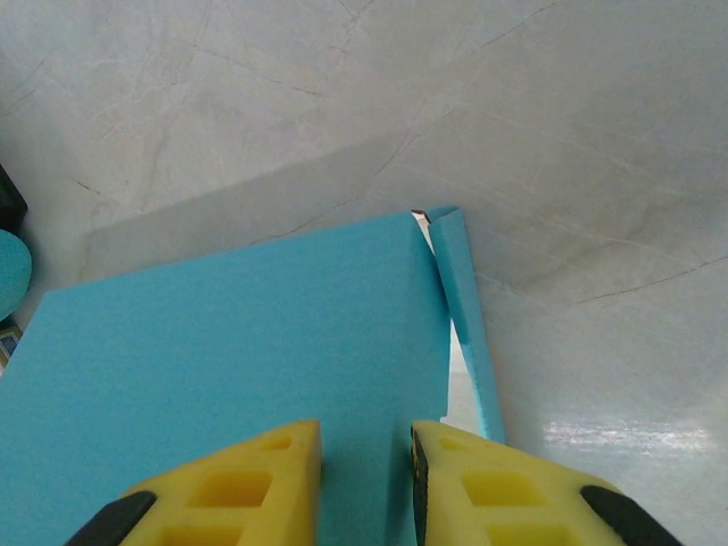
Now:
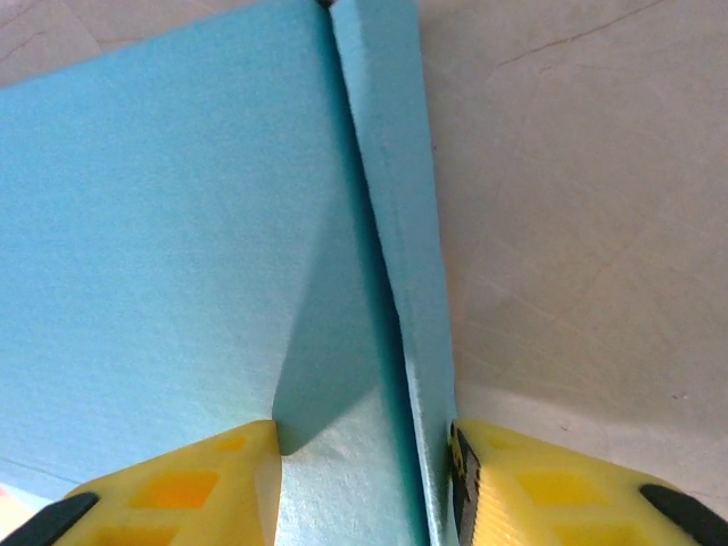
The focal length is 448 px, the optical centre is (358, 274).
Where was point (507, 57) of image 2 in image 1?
[580, 300]
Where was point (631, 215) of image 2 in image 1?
[672, 389]
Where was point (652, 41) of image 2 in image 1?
[665, 298]
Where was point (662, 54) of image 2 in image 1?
[672, 305]
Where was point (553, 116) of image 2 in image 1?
[612, 332]
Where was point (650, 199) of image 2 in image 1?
[681, 381]
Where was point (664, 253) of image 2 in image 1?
[698, 412]
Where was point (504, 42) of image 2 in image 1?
[578, 293]
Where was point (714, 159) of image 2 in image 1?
[716, 360]
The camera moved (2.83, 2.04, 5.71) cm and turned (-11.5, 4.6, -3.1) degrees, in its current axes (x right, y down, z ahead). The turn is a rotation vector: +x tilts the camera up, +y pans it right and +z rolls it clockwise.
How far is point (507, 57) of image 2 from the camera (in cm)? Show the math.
In image 1: (580, 300)
Lens distortion: small
With the camera's turn undone = (580, 300) rotated by (11.5, -4.6, 3.1) degrees = (539, 221)
Shift in y = 221 - 57 = 164 px
Pixels from centre = 221 - 274 = -53 px
Depth = (focal length * move down - pixels from centre * move ahead) / shift = (448 * 2.04 - (-53) * 5.71) / 164 = (913.92 - (-302.63)) / 164 = 1216.55 / 164 = 7.4 cm
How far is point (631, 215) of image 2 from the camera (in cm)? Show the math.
In image 1: (672, 389)
Lens distortion: small
With the camera's turn undone = (672, 389) rotated by (11.5, -4.6, 3.1) degrees = (608, 308)
Shift in y = 308 - 215 = 93 px
Pixels from centre = 308 - 274 = 34 px
Depth = (focal length * move down - pixels from centre * move ahead) / shift = (448 * 2.04 - 34 * 5.71) / 93 = (913.92 - 194.14) / 93 = 719.78 / 93 = 7.7 cm
